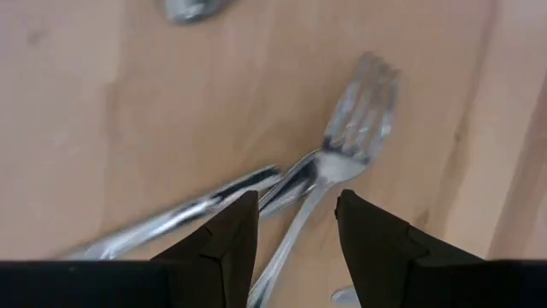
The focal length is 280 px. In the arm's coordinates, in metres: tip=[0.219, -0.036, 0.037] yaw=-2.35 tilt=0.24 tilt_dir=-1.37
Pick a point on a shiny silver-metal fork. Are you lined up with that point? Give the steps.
Shiny silver-metal fork: pixel (343, 158)
Going straight down, the gripper lands at: (283, 180)
Gap right in the image ≈ 0.034 m
Gap up in the image ≈ 0.011 m
Image right, in the arm's axes = (cos(yaw), sin(yaw)) = (cos(-2.35), sin(-2.35)) = (-0.703, -0.711)
Image up, in the arm's axes = (-sin(yaw), cos(yaw)) = (0.711, -0.703)
Move = gap right * image right + gap up * image up = 0.034 * (-0.703, -0.711) + 0.011 * (0.711, -0.703) = (-0.016, -0.032) m
Goal = tip + move = (0.219, -0.036) + (-0.016, -0.032) = (0.203, -0.068) m
Distance to move = sqrt((-0.016)^2 + (-0.032)^2) = 0.036 m
Lined up (within 0.02 m)? 0.036 >= 0.02, so no
